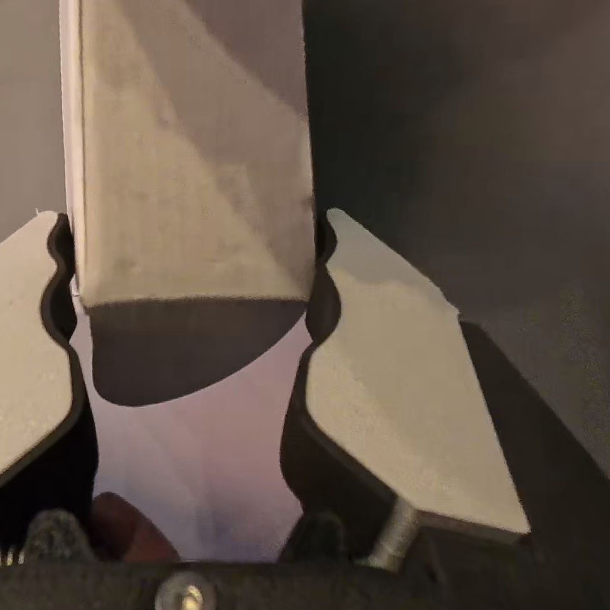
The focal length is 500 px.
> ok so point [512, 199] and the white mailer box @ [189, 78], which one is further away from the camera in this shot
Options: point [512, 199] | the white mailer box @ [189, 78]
point [512, 199]
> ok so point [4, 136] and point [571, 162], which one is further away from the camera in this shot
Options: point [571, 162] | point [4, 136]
point [4, 136]
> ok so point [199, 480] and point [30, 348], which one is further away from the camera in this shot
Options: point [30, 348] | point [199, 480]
point [199, 480]
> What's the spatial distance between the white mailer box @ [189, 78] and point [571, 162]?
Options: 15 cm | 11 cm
11 cm
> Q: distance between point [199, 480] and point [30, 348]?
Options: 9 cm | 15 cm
15 cm
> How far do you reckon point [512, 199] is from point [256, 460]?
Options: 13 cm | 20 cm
13 cm
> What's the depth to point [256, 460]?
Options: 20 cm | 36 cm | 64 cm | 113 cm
20 cm
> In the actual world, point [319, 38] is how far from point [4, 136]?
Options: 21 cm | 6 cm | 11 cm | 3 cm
21 cm
